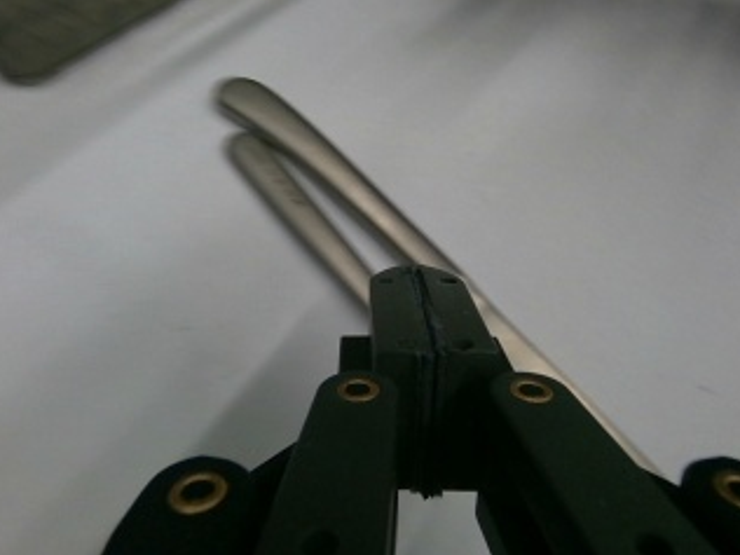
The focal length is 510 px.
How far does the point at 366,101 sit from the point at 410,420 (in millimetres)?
144

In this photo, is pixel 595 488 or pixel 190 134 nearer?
pixel 595 488

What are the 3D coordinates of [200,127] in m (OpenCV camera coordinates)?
(-0.057, -0.051, 0.170)

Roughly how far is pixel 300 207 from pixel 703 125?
0.184m

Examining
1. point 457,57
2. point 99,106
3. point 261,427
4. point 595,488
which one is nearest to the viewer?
point 595,488

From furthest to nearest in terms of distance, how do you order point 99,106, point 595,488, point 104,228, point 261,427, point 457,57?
point 457,57
point 99,106
point 104,228
point 261,427
point 595,488

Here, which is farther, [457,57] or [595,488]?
[457,57]

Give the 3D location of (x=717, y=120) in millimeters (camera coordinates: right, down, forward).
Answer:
(154, -69, 223)

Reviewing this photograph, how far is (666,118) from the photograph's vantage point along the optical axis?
0.713 ft

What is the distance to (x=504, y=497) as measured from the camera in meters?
0.068

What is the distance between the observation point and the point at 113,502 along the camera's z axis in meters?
0.109

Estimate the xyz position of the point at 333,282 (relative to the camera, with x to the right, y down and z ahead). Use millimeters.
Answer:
(-11, 1, 147)

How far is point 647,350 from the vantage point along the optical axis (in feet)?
0.500

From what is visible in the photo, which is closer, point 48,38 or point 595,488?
point 595,488

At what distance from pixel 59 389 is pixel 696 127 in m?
0.253

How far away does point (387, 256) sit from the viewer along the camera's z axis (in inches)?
6.09

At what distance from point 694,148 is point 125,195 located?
21.8cm

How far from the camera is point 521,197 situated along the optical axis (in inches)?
6.99

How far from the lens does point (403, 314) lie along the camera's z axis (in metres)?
0.085

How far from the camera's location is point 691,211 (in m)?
0.189

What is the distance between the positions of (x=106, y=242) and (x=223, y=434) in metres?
0.065

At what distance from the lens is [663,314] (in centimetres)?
16.1

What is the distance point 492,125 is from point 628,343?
9.4 cm
